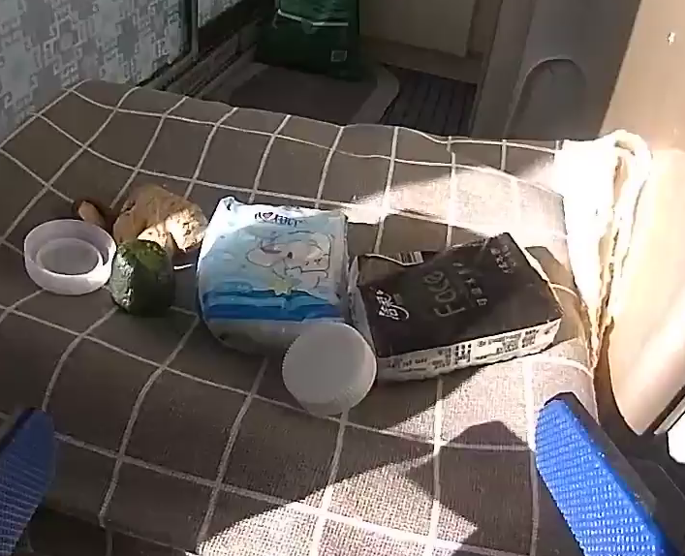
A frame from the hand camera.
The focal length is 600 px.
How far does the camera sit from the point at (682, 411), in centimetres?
approximately 21.6 centimetres
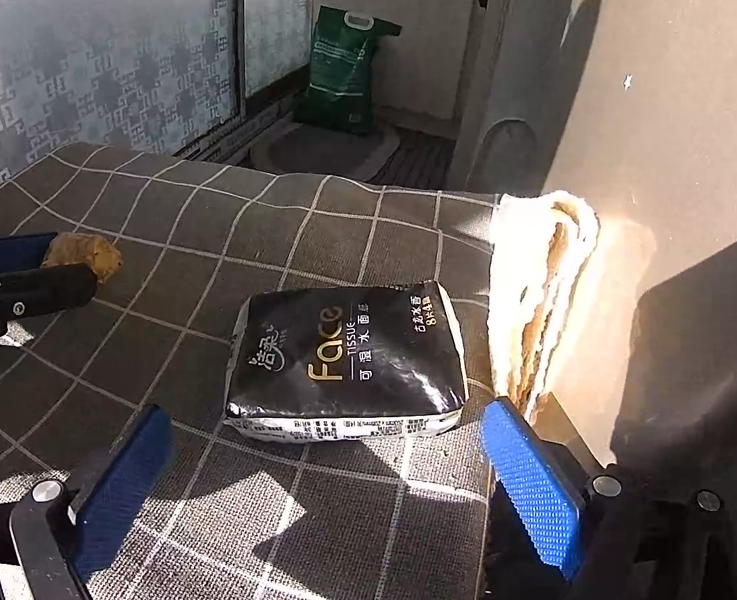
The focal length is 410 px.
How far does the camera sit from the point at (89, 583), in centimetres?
approximately 7.4 centimetres
